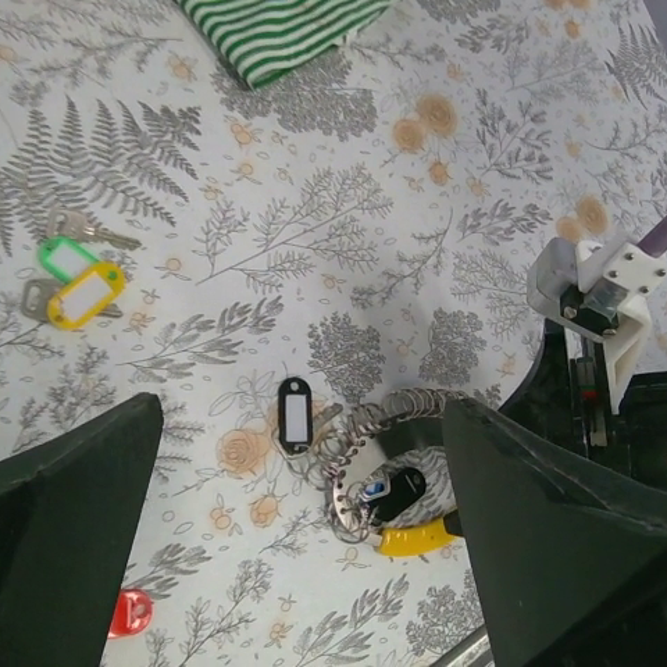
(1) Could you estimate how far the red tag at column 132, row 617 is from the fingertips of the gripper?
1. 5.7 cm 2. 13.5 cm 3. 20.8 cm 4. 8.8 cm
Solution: 3. 20.8 cm
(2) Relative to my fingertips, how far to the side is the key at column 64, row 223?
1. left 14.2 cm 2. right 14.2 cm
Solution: 1. left 14.2 cm
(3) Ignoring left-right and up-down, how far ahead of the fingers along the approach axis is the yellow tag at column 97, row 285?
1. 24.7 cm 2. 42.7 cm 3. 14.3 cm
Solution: 3. 14.3 cm
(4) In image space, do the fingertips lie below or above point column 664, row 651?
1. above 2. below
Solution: 1. above
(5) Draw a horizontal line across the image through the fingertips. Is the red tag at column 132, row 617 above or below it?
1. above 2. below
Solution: 2. below
